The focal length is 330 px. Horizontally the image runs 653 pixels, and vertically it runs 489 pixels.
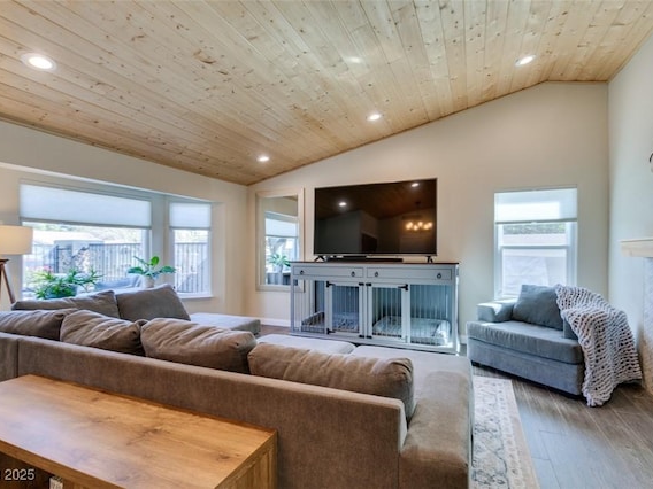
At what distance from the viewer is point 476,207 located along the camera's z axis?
160 inches

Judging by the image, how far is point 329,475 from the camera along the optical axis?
1078 millimetres

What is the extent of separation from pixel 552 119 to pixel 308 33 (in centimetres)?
309

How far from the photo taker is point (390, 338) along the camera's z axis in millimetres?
3966

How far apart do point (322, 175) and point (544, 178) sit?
2934mm

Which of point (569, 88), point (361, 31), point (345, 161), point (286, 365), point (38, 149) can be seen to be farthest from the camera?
point (345, 161)

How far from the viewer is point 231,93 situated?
299 cm

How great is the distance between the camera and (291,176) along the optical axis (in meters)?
5.23

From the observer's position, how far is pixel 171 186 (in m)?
4.38

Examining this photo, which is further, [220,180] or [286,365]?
[220,180]

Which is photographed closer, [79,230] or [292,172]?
[79,230]

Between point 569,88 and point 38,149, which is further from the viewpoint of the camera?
point 569,88

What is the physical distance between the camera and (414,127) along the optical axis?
441 centimetres

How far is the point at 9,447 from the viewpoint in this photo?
1.13 meters

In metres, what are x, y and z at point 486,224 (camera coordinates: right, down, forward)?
(2.02, -0.25, 4.02)

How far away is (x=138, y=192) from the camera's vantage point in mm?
4551

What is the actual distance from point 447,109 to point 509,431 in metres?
3.53

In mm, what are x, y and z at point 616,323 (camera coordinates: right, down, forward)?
(2579, 699, 2795)

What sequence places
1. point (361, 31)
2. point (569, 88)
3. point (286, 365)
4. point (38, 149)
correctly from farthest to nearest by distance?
1. point (569, 88)
2. point (38, 149)
3. point (361, 31)
4. point (286, 365)

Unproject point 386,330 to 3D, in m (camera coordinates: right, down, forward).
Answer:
(0.76, 1.07, 4.04)

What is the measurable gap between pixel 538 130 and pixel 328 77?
105 inches

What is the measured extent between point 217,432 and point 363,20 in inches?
104

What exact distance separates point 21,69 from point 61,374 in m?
2.19
